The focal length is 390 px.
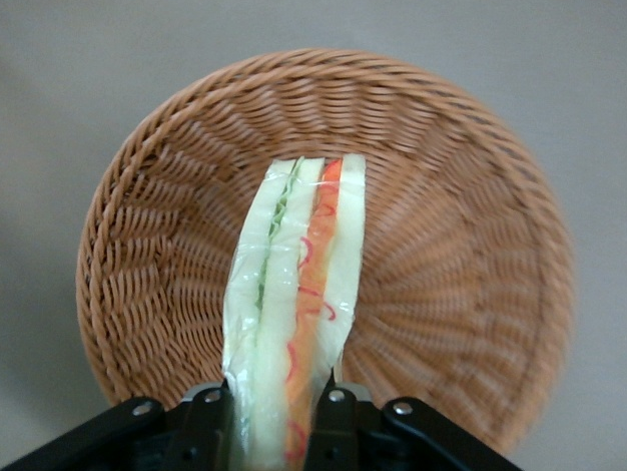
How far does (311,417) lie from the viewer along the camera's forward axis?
0.389 feet

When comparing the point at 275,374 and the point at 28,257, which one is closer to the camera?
the point at 275,374

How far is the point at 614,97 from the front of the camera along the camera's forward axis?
247 millimetres

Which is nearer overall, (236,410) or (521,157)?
(236,410)

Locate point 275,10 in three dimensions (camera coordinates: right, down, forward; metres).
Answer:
(-0.024, -0.146, 0.252)

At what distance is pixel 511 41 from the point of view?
9.68 inches

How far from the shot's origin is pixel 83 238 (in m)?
0.229

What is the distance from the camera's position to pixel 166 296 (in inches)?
10.91

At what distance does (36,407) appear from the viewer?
315mm

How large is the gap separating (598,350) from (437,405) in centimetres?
12.5

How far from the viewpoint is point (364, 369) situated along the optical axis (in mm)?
274

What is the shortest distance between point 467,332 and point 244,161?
0.189 metres

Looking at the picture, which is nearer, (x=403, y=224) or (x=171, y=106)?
(x=171, y=106)

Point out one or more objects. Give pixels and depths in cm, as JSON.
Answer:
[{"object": "basket", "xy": [464, 195], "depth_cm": 24.4}, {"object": "sandwich", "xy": [297, 295], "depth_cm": 13.8}]

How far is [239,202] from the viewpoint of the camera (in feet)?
0.862

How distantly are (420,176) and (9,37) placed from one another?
292 millimetres

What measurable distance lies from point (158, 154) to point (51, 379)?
0.220 metres

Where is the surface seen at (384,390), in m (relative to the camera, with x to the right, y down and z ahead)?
(0.050, 0.111, 0.275)
